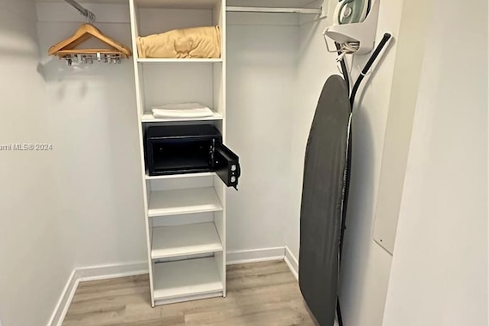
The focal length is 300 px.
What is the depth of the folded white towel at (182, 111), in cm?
187.2
